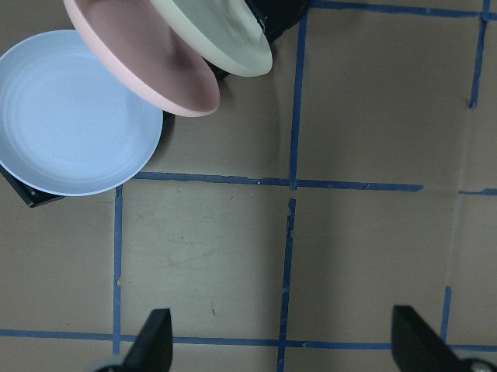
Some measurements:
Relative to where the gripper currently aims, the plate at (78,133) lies 239 millimeters left and 92 millimeters up.
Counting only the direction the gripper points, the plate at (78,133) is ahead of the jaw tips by 321 millimeters.
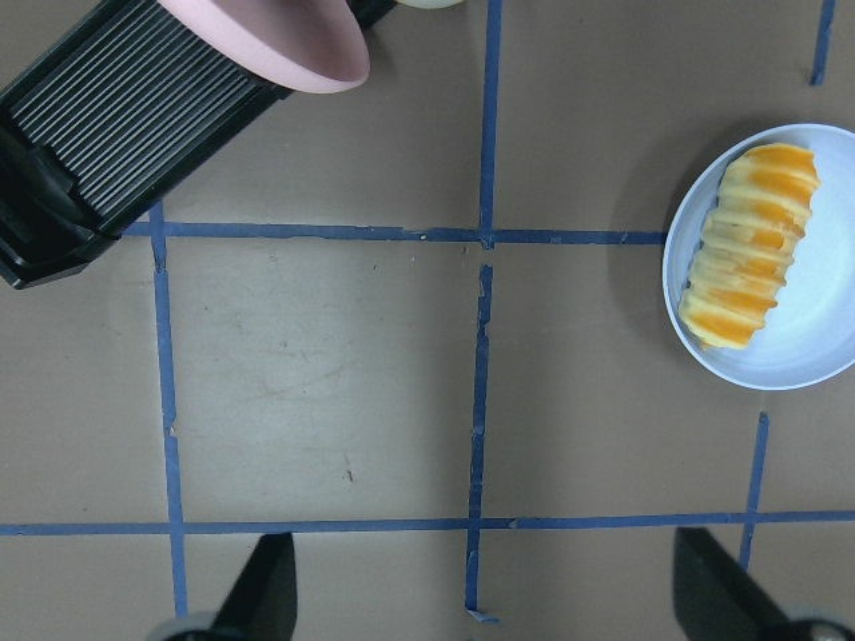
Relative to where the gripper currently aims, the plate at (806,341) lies 288 millimeters right and 4 millimeters up.
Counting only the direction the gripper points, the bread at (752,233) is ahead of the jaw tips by 290 millimeters.
